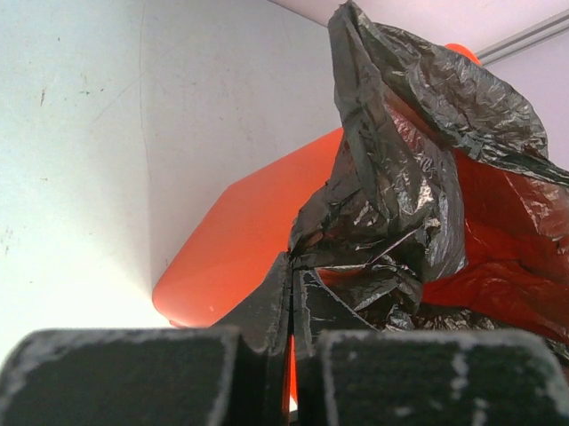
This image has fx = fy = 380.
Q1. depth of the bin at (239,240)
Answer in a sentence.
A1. I'd say 40.1 centimetres.

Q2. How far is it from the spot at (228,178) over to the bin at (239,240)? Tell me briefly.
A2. Close to 21.4 centimetres.

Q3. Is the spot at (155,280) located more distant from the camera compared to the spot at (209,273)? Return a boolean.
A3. True

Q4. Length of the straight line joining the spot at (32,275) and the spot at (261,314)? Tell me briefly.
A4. ~44.9 centimetres

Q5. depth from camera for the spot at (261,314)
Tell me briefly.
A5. Approximately 8.5 centimetres.

